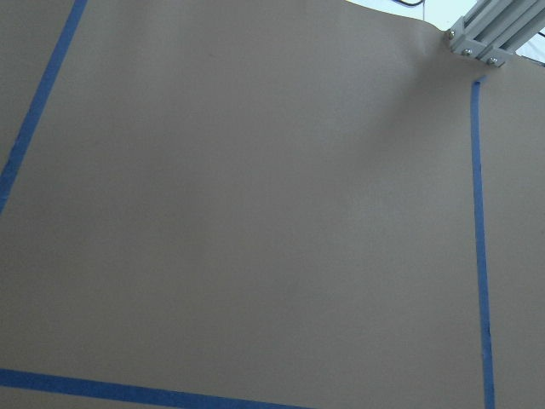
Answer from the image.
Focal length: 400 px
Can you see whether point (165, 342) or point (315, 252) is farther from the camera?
point (315, 252)
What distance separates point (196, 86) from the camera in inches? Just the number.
13.4
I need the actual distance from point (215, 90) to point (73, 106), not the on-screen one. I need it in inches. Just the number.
4.5
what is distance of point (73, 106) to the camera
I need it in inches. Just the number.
12.1
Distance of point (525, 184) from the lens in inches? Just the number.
15.7
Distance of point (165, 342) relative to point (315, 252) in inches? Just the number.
5.2
